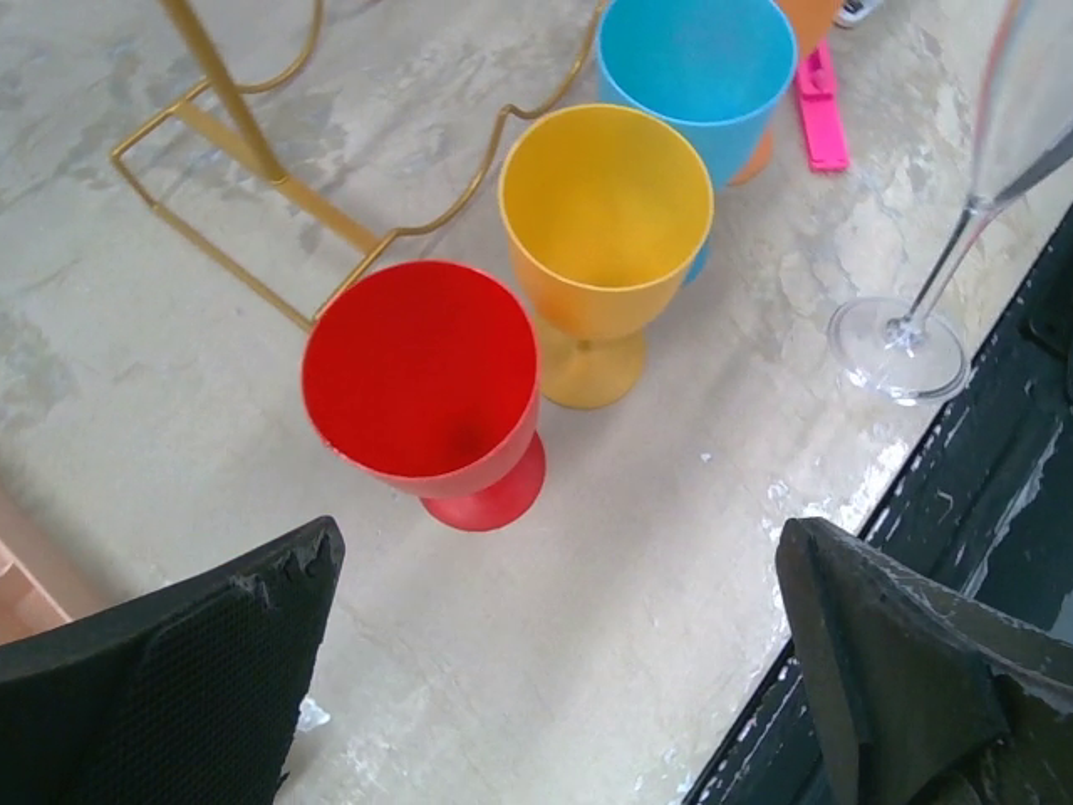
Input: If the photo were read like a map with north at the top, which of the yellow goblet or the red cup would be further south? Return JSON.
Output: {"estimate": "the red cup"}
Input: To get the yellow goblet sliding away from the red cup, which side of it do I hit, left or right, camera view? Return JSON.
Output: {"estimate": "left"}
Input: If I put my fingers on the right side of the yellow goblet, from the camera's view, are they between the yellow goblet and the red cup? Return JSON.
Output: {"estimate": "no"}
